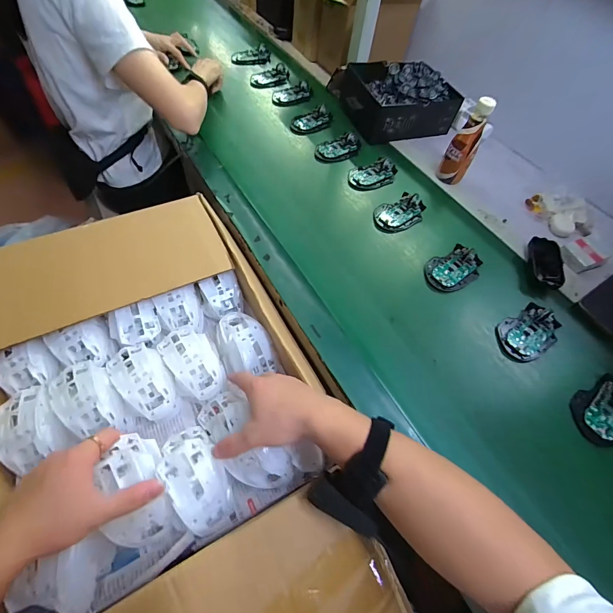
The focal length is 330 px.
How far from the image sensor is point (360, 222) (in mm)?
651

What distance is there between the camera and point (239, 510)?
0.404 meters

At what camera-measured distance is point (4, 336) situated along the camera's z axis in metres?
0.435

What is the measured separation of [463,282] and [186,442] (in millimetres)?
509

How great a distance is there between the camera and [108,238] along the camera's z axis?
0.528 m

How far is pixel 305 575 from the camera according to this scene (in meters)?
0.336

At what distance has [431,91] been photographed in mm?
784

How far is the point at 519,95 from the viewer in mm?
794

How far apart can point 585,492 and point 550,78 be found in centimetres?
82.3

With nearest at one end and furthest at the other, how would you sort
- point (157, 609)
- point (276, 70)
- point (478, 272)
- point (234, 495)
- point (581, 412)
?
1. point (157, 609)
2. point (234, 495)
3. point (581, 412)
4. point (478, 272)
5. point (276, 70)

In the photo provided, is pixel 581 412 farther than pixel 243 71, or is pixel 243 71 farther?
pixel 243 71

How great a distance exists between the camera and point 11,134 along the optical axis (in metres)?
1.688

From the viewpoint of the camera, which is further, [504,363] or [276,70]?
[276,70]

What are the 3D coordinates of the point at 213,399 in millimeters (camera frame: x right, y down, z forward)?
(-129, 129, 453)

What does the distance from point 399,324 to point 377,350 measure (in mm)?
69

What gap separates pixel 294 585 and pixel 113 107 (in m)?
0.917

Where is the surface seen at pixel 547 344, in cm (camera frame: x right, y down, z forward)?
(38.8, 6.1, 52.6)

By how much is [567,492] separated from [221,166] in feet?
2.753

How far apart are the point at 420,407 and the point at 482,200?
24.45 inches

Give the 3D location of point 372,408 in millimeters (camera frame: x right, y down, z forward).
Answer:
(90, 139, 444)

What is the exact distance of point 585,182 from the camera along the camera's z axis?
2.211 feet

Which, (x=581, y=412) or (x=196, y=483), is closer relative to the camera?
(x=196, y=483)

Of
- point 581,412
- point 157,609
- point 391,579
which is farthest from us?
point 581,412
